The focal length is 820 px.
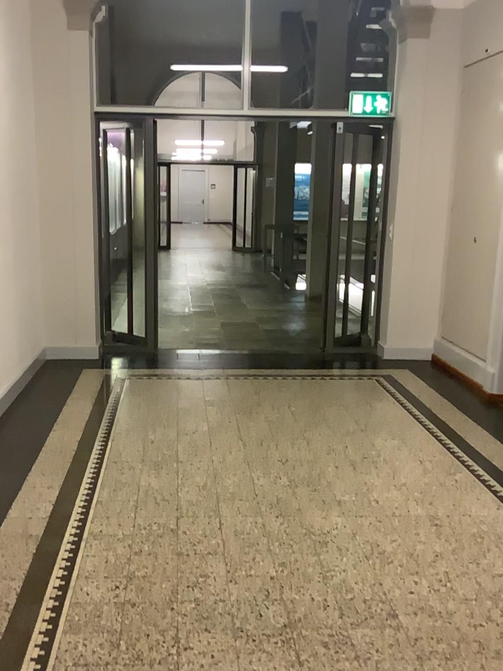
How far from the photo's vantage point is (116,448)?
15.5ft

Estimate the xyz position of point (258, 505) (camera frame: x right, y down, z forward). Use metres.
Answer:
(0.03, 0.83, 3.95)

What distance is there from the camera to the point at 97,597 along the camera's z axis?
3.01m

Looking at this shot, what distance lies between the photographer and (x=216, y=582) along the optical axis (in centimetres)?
315

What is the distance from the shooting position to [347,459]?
4671mm

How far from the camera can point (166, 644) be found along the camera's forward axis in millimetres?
2708

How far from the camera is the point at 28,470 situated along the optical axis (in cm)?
431

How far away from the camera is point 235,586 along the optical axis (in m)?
3.13

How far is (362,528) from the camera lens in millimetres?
3717

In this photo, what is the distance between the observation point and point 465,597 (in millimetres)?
3105
